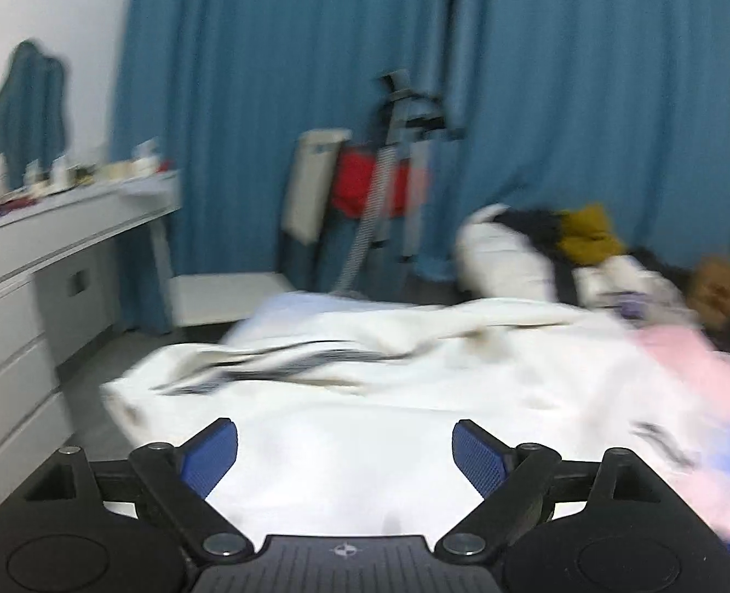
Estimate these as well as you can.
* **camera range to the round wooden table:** no round wooden table visible
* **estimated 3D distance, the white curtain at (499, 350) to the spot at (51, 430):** not in the image
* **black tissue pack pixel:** black tissue pack not found
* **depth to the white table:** 85 cm
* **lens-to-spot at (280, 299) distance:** 76 cm
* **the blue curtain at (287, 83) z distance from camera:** 150 cm
